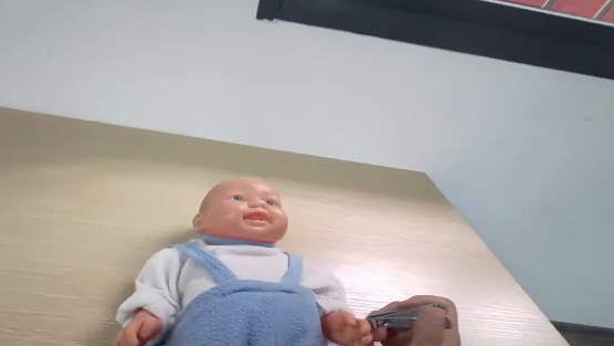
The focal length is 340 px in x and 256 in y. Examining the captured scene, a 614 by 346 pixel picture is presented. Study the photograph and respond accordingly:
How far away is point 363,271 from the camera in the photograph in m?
0.442

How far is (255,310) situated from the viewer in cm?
24.8

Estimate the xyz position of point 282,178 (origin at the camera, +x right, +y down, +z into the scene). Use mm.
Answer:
(-46, 13, 615)

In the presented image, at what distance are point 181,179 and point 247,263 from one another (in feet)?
0.881

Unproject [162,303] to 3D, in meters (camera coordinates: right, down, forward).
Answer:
(-0.123, 0.147, 0.264)

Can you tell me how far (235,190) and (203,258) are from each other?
4.20 inches

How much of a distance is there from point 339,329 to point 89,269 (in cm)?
27.6

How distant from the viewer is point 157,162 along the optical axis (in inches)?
21.33

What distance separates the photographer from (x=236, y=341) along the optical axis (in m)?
0.216

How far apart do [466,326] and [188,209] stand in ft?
1.276

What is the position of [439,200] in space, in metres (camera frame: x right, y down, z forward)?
(0.255, 0.074, 0.711)

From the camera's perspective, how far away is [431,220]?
616 mm

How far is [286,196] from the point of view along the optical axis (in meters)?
0.569

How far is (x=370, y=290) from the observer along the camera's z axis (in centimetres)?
41.2

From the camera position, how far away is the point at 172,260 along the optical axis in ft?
1.030

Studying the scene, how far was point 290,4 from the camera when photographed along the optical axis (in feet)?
1.960
